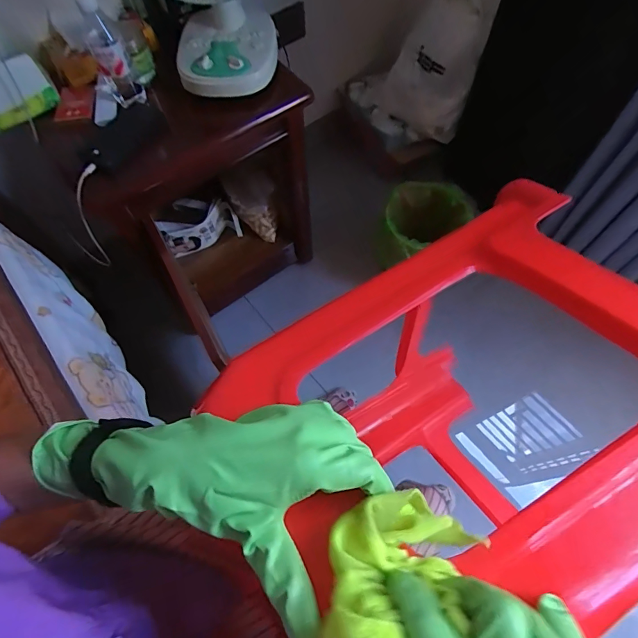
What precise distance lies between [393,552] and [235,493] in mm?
93

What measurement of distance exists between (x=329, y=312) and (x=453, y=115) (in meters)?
1.128

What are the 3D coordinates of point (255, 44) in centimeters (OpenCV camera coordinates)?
(-11.6, -49.6, 75.9)

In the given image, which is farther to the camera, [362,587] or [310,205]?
[310,205]

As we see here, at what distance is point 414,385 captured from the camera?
0.683 meters

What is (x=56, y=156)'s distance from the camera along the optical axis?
0.829 m

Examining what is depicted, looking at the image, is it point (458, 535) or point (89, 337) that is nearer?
point (458, 535)

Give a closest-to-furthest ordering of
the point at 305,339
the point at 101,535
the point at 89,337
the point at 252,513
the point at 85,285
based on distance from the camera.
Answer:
the point at 252,513 < the point at 305,339 < the point at 101,535 < the point at 89,337 < the point at 85,285

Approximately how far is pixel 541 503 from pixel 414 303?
18.3 centimetres

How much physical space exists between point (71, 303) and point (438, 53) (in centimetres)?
115.5

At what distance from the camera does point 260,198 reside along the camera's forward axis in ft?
3.604

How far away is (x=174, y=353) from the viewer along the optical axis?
1.249m

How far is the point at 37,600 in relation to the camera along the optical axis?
221mm

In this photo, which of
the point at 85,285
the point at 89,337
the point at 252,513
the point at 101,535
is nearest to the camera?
the point at 252,513

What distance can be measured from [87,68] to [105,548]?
0.851 m

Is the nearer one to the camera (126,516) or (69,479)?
(69,479)

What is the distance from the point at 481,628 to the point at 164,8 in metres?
1.059

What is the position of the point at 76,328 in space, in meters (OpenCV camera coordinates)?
(-0.435, 0.019, 0.719)

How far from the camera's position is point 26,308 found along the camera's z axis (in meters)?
0.653

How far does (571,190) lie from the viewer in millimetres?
1070

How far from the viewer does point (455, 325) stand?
44.90 inches

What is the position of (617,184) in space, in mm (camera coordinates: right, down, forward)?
(706, -315, 970)

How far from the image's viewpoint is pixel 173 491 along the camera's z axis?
0.720 feet
